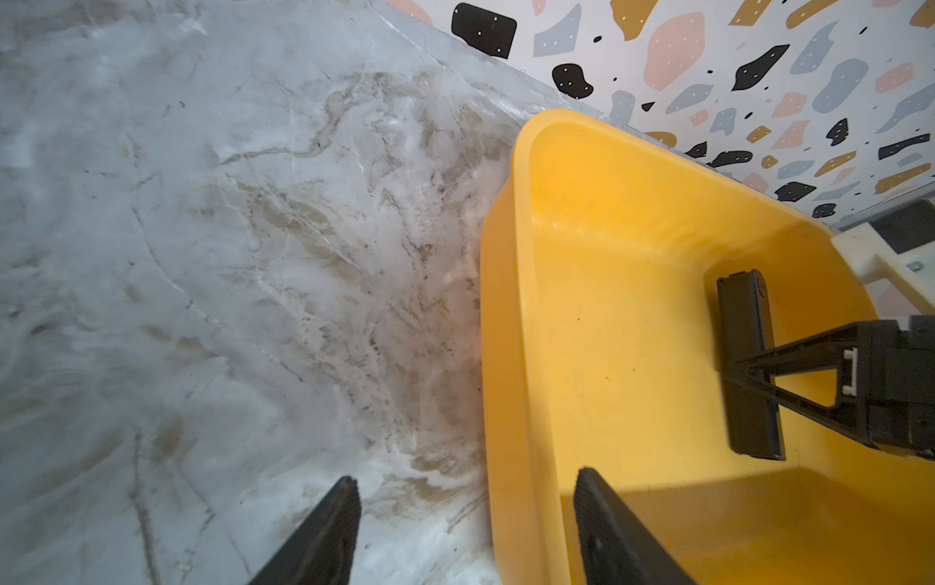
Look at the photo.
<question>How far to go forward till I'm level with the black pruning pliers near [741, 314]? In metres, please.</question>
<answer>0.16 metres.</answer>
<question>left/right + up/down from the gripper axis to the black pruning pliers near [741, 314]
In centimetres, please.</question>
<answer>Aligning the claw with the black pruning pliers near [741, 314] in the gripper's own frame takes 22 centimetres right and 3 centimetres down.</answer>
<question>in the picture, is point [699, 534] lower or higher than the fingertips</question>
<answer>In the picture, point [699, 534] appears lower than the fingertips.</answer>
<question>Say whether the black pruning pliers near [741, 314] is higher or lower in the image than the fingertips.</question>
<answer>In the image, the black pruning pliers near [741, 314] appears higher than the fingertips.</answer>
